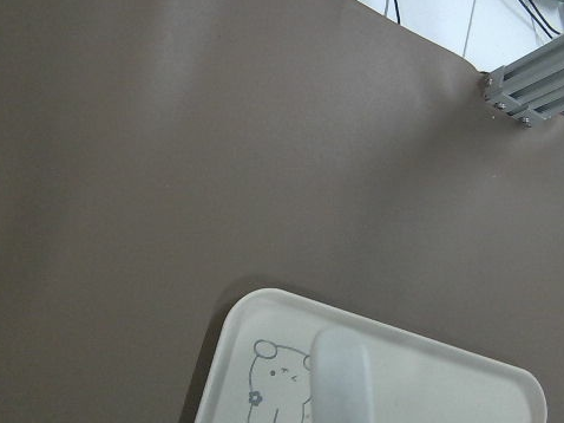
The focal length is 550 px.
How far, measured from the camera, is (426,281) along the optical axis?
18.32 inches

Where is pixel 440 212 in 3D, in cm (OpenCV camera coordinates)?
(14.2, 0.1, 48.6)

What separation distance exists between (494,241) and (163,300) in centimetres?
30.8

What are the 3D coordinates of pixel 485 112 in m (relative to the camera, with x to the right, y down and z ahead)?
(0.199, -0.096, 0.527)

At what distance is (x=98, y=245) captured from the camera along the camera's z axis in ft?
1.205

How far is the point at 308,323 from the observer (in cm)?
41.3

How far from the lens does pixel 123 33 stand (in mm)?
401

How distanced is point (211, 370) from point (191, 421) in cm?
3.5

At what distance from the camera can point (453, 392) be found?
453 mm

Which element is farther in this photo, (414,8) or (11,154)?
(414,8)

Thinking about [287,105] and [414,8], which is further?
[414,8]

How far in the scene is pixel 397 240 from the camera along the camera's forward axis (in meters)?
0.462

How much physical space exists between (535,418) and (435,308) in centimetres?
13.8

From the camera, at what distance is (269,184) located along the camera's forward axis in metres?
0.424

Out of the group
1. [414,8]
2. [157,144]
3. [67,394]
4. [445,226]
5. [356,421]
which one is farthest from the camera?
[414,8]

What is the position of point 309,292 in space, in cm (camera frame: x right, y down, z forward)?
(2.1, 6.2, 42.0)

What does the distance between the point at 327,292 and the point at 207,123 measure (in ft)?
0.520

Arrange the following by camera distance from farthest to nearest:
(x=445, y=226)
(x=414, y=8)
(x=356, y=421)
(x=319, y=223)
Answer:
(x=414, y=8), (x=445, y=226), (x=319, y=223), (x=356, y=421)

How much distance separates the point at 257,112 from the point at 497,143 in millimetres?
250

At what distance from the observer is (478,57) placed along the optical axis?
682 millimetres

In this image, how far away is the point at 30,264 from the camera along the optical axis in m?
0.349

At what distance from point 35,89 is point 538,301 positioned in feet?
1.514

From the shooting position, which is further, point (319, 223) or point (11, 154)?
point (319, 223)
